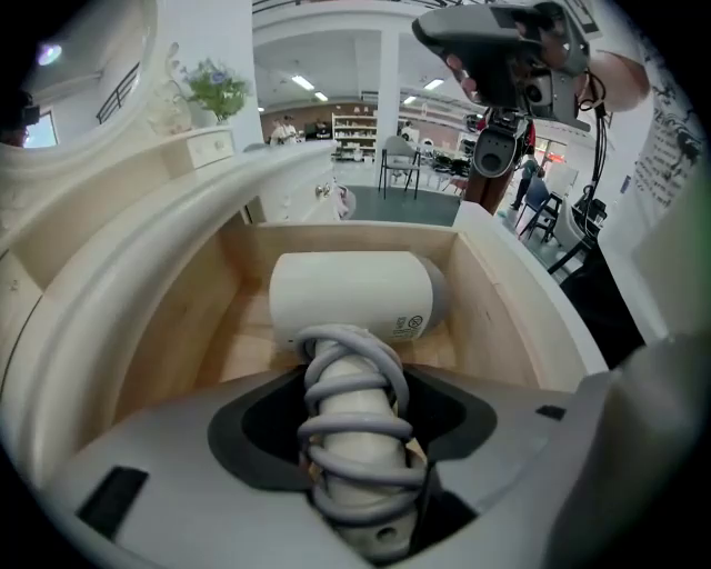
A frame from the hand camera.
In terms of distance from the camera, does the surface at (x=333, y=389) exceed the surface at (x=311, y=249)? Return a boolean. False
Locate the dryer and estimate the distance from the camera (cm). (x=352, y=295), 9.4 centimetres
